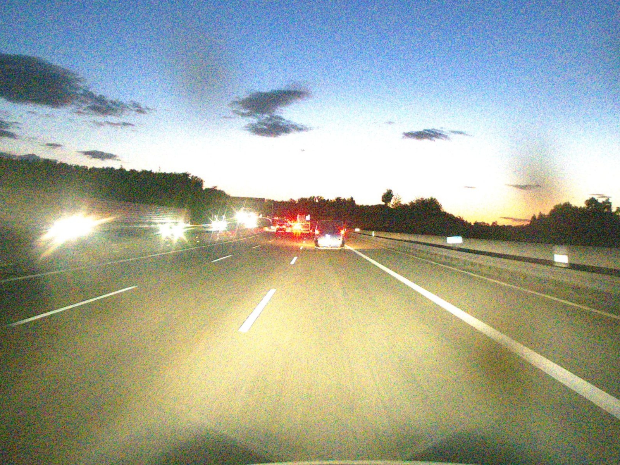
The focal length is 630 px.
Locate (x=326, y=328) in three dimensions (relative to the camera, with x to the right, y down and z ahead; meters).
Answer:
(0.26, 1.43, 9.79)

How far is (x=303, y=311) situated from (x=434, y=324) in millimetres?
2599

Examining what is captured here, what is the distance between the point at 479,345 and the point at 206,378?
3.92m

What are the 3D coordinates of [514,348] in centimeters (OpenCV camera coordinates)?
(269, 146, 817)

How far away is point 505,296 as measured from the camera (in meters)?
14.7

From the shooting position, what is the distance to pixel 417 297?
47.3ft

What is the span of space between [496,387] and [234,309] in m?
6.46

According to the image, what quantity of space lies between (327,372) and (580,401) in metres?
2.57

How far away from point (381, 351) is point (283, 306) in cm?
469

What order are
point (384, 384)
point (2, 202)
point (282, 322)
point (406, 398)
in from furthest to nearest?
point (2, 202) > point (282, 322) > point (384, 384) > point (406, 398)

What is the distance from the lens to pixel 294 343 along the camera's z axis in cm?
839

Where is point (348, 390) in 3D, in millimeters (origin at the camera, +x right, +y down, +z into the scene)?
(374, 1454, 6029)

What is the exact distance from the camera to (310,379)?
6.47m

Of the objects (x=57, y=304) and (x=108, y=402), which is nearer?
(x=108, y=402)

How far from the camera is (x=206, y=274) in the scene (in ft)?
65.7

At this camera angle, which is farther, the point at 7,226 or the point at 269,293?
the point at 7,226

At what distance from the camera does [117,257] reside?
29.2 metres

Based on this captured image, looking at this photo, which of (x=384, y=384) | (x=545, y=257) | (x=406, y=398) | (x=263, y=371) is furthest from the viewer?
(x=545, y=257)

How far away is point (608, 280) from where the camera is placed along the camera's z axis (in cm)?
1297

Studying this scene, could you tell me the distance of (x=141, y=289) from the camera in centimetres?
1517

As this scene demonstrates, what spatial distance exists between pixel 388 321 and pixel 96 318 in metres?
4.83

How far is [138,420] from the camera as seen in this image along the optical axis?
16.6ft

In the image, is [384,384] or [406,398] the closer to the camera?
[406,398]
